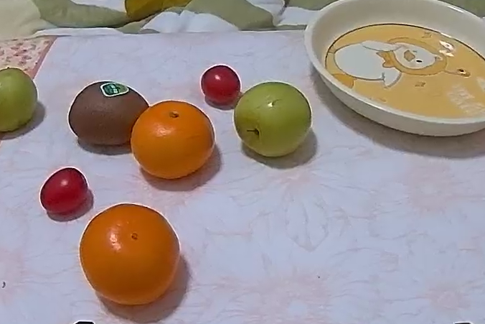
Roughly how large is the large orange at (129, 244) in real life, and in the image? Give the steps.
True size ≈ 5.7 cm
Edges: (129, 204), (129, 304)
Size in the image = 304 − 204 = 100 px
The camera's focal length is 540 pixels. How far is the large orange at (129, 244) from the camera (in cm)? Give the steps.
Depth = focal length × true size / size in the image = 540 × 5.7 / 100 = 30.8 cm
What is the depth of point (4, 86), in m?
0.386
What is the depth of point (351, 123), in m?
0.418
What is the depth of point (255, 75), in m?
0.456
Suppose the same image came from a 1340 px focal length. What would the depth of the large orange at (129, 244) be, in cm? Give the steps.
Depth = focal length × true size / size in the image = 1340 × 5.7 / 100 = 76.4 cm
